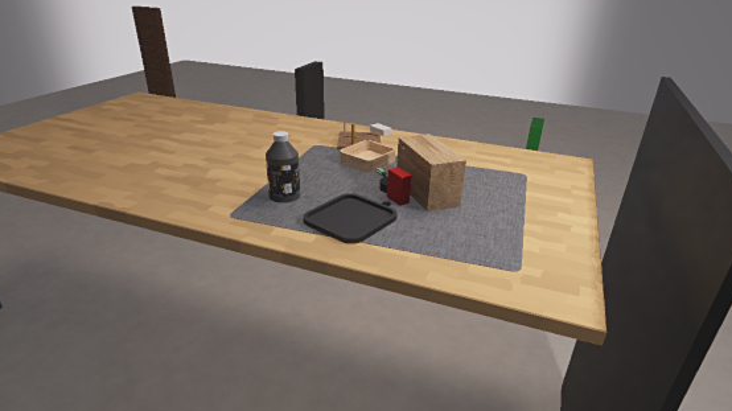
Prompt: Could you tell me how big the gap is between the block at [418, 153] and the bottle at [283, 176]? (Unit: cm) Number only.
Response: 23

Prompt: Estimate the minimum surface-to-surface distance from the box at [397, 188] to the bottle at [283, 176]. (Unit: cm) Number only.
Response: 19

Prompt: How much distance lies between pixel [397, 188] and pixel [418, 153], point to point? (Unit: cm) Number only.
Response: 8

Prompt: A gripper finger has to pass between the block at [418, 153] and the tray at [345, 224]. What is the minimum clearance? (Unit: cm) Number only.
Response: 7

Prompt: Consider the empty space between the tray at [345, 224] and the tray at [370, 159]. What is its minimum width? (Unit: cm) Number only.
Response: 15

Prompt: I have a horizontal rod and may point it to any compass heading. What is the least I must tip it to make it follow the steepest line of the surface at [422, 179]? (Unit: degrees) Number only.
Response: 90

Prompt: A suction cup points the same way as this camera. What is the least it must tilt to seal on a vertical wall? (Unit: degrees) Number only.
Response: 27

